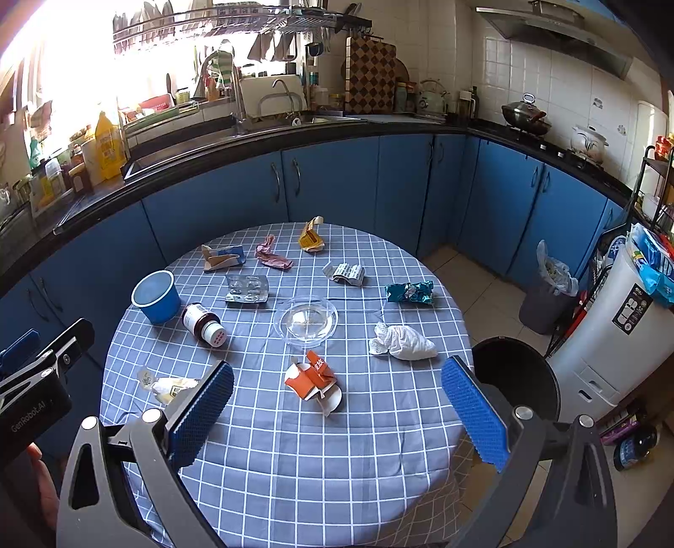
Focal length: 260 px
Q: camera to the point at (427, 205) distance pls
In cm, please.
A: about 120.1cm
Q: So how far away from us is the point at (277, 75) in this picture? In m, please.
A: about 0.814m
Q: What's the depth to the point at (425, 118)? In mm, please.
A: about 1216mm
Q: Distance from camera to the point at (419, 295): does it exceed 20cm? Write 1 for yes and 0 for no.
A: 1
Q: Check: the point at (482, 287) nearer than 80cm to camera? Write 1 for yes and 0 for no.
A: 0
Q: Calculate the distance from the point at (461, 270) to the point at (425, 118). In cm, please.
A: about 93.2cm
